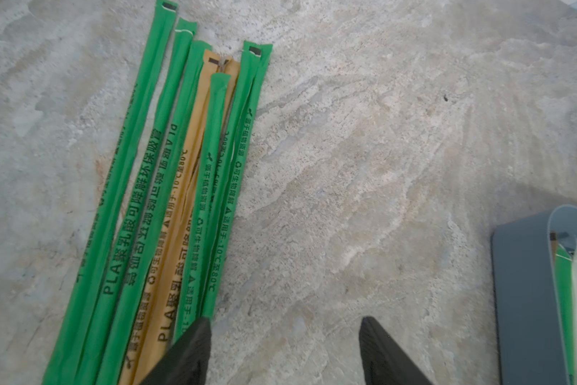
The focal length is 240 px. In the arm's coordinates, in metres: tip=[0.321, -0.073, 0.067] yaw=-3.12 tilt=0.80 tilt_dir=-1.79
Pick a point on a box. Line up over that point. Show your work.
Box: at (522, 306)
Spot straight below the gripper: (267, 306)
Offset right in the image ≈ 0.164 m
Offset up in the image ≈ -0.003 m
Image right, in the arm's axes = (cos(yaw), sin(yaw)) = (cos(-3.12), sin(-3.12)) = (-1.000, -0.022)
Image up, in the arm's axes = (-sin(yaw), cos(yaw)) = (0.022, -1.000)
Move = offset right × image right + offset up × image up = 0.164 × (-1.000, -0.022) + (-0.003) × (0.022, -1.000) = (-0.164, -0.001) m
Target = tip + move = (0.321, -0.073) + (-0.164, -0.001) = (0.157, -0.074) m
Distance to move = √((-0.164)² + (-0.001)²) = 0.164 m
Already lined up (within 0.02 m)? 0.164 ≥ 0.02, so no
